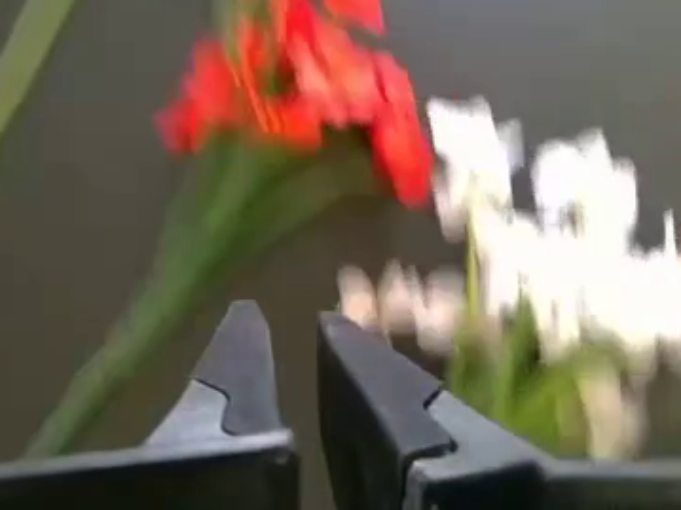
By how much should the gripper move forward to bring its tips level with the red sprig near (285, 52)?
approximately 6.8 in
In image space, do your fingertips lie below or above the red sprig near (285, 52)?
below
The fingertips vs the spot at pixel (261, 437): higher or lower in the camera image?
higher
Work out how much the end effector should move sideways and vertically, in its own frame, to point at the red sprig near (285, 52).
0.1 in left, 1.4 in up
